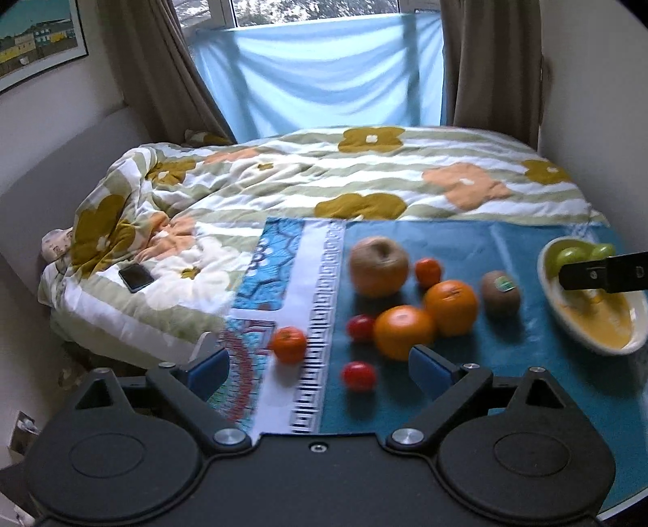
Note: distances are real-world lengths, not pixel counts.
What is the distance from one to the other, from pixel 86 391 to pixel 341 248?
0.38 m

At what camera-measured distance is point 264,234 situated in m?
0.47

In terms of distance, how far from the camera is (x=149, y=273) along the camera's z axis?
764mm

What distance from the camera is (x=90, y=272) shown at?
758 mm

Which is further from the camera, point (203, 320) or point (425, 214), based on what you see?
point (425, 214)

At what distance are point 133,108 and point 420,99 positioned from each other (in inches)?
61.60

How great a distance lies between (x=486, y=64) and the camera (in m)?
0.99

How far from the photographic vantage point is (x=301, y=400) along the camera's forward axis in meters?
0.28

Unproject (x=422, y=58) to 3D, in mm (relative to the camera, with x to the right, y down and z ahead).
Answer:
(531, -1147, 1179)

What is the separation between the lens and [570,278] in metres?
0.28

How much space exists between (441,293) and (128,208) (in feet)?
3.21

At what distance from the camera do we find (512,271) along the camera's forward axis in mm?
347

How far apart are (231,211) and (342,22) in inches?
44.81

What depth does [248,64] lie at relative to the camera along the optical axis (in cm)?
127.2

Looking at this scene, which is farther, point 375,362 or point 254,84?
point 254,84

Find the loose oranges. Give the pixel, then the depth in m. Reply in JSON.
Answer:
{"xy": [405, 331], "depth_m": 0.267}

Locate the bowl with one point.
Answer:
(600, 345)

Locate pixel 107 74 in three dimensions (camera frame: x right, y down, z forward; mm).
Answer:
(-1145, -1114, 1035)

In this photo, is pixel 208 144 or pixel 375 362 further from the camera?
pixel 208 144
